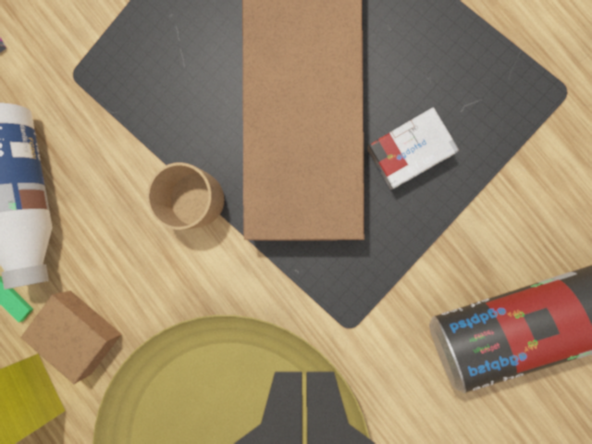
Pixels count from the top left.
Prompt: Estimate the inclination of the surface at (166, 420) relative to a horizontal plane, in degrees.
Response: approx. 0 degrees

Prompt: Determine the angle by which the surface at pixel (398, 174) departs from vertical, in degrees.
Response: approx. 90 degrees

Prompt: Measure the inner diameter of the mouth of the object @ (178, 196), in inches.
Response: approx. 1.7 inches

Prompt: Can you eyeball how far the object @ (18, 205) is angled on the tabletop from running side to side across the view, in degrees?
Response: approx. 79 degrees

